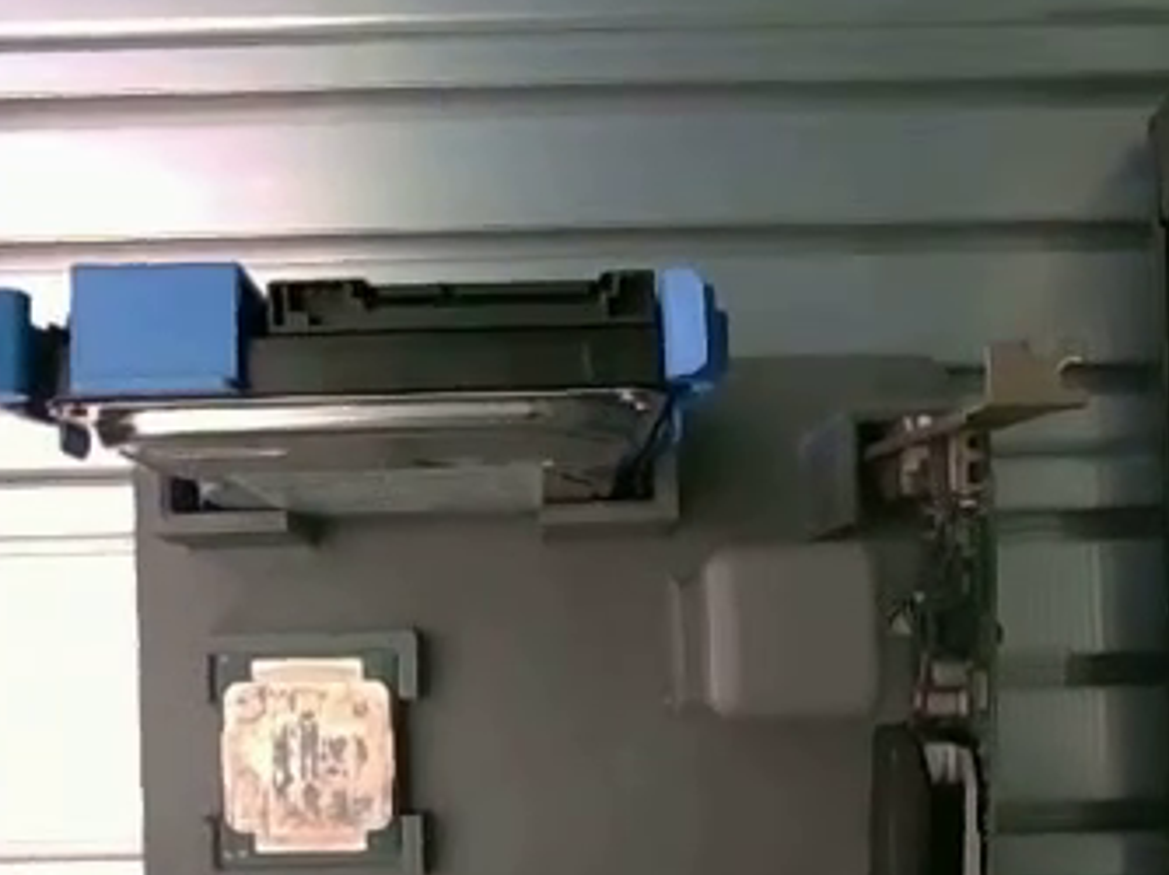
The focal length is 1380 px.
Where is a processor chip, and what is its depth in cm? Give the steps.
Pixel: (306, 740)
Opposite edges: (308, 659), (308, 852)
Apparent size = 852 - 659 = 193 px
Actual size ~ 4.9 cm
Distance from the camera = focal length * actual size / apparent size = 1380 * 4.9 / 193 = 35.0 cm
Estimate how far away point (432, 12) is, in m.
0.375
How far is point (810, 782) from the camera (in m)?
0.363
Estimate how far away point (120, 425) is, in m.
0.224
